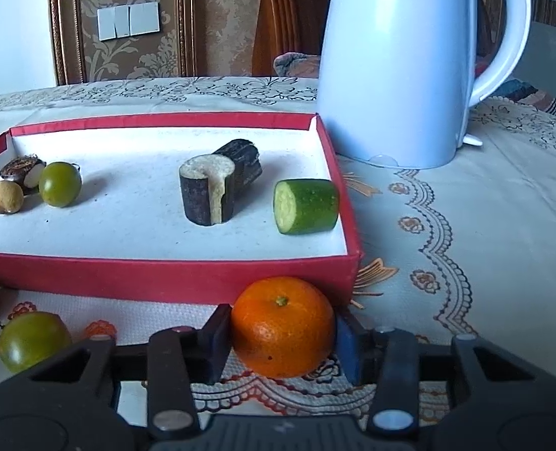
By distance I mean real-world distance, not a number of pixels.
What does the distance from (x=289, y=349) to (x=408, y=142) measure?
248 mm

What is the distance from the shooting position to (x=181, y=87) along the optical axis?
20.77 inches

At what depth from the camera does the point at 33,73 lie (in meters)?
0.780

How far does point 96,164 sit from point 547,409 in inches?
13.37

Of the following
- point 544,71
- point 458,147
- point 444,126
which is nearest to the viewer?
point 444,126

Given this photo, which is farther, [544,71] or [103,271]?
[544,71]

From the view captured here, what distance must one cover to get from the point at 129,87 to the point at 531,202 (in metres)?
0.572

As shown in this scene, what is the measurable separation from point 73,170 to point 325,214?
0.182 m

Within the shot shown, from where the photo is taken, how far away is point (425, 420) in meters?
0.123

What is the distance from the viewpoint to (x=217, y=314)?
5.07 inches

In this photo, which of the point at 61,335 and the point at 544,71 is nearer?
the point at 61,335

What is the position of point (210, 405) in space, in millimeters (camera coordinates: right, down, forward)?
(-27, 72, 136)

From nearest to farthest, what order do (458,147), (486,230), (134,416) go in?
(134,416) < (486,230) < (458,147)

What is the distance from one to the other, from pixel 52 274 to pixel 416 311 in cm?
18.7

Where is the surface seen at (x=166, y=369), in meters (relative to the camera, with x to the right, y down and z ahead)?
(-0.024, 0.031, 0.075)

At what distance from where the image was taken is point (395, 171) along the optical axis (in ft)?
1.022

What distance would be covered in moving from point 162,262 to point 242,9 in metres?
1.188

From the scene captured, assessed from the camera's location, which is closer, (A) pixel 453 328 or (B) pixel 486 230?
(A) pixel 453 328

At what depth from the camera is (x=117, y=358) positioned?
0.084m

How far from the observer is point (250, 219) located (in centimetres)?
24.1

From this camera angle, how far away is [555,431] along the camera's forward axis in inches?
1.72

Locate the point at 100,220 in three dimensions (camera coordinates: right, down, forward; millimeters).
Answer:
(-122, -3, 237)

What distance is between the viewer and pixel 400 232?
0.236 m
